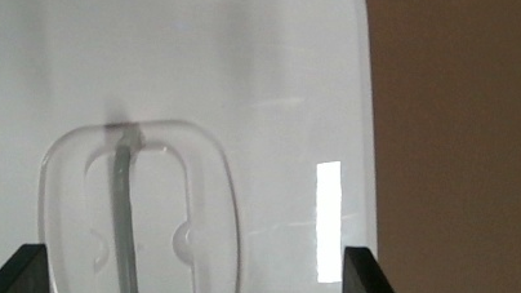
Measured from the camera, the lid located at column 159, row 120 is 0.240 metres away.
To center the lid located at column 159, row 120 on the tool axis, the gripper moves 0.022 metres to the left and 0.038 metres up.
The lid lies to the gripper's left.
